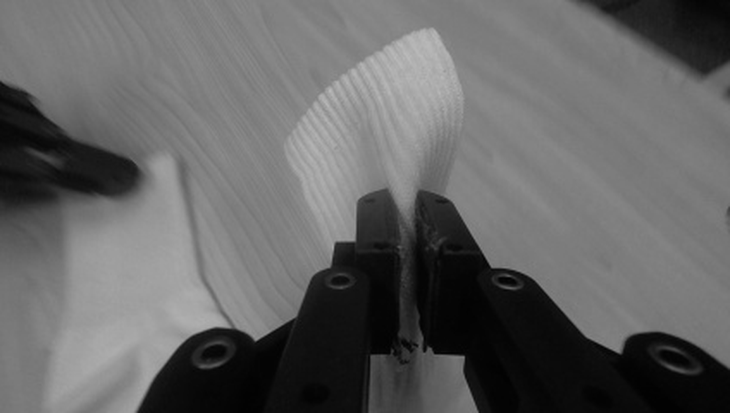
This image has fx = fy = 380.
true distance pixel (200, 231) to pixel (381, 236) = 18.0 cm
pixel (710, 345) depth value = 20.1 cm
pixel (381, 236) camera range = 8.3 cm
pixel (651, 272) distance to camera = 21.9 cm
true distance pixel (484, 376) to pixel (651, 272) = 21.1 cm
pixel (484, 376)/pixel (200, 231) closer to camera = pixel (484, 376)
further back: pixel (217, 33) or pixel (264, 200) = pixel (217, 33)
